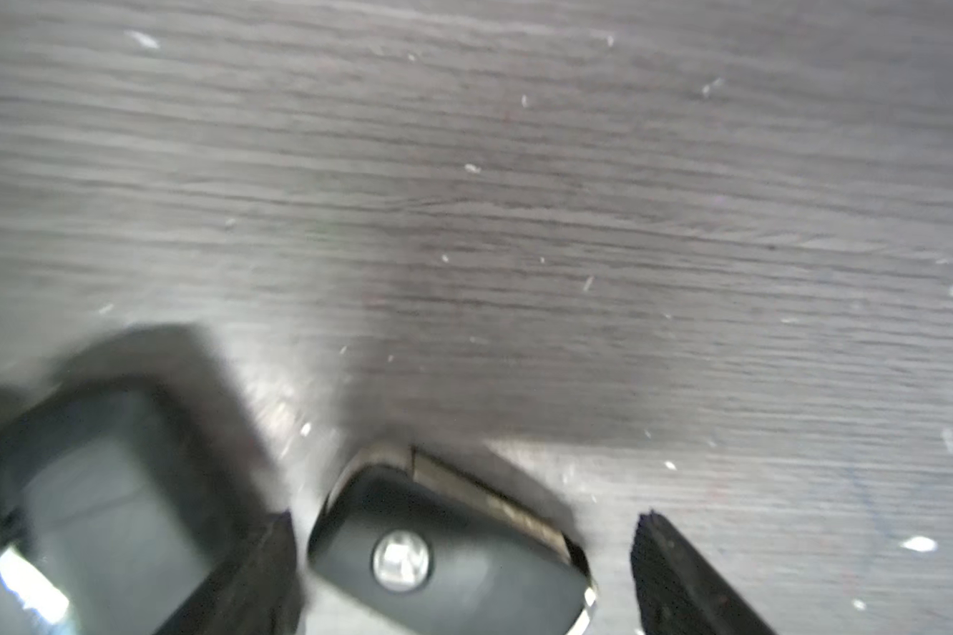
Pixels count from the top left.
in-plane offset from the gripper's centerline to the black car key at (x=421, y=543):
left by 13 mm / down by 7 mm
